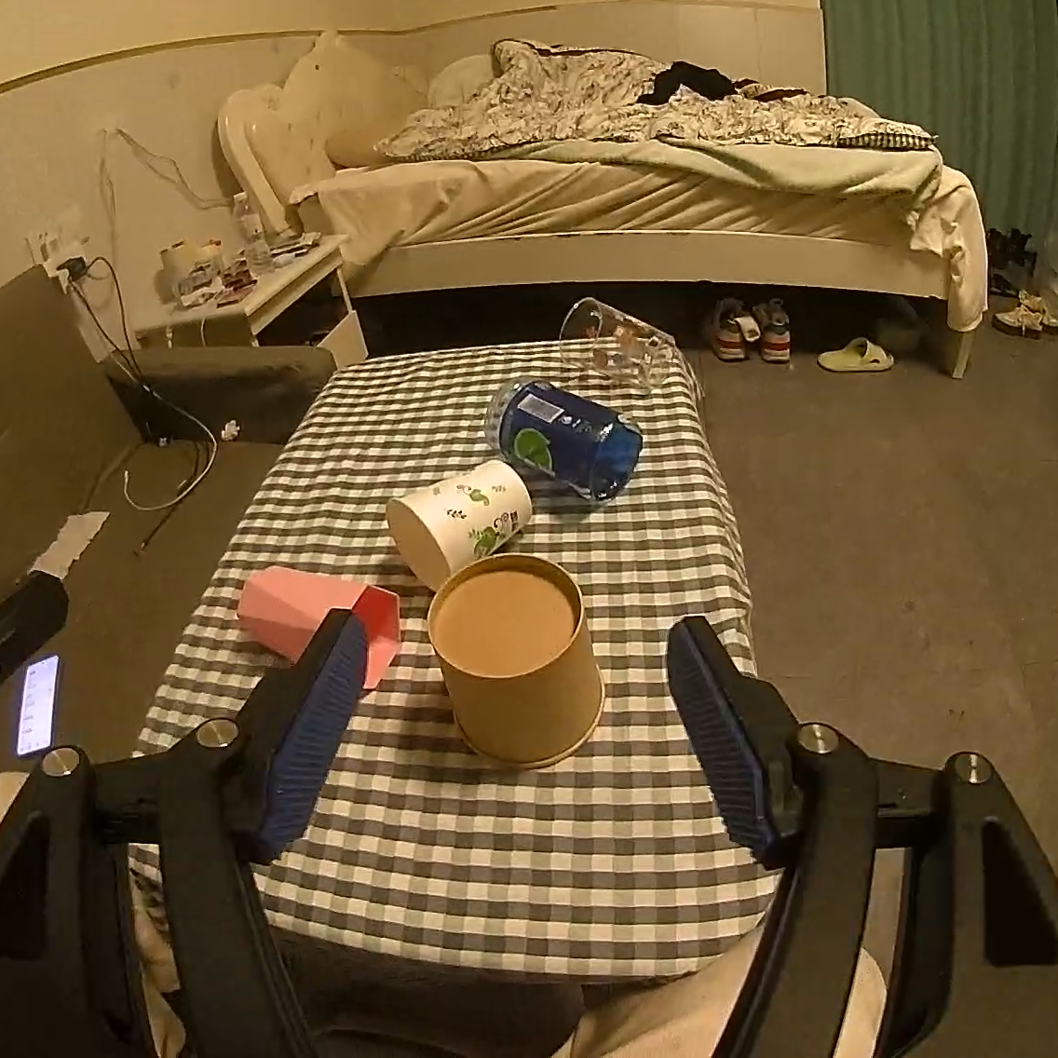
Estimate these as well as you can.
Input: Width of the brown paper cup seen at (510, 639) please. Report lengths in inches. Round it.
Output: 3 in
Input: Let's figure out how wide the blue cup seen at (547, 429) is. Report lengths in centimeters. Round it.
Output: 6 cm
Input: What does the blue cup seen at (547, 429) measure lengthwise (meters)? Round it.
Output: 0.12 m
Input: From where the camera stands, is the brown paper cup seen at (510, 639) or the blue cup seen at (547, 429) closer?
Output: the brown paper cup
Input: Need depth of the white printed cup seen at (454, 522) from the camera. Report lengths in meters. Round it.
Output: 0.35 m
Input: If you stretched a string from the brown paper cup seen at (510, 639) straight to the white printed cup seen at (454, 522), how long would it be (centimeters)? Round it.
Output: 11 cm
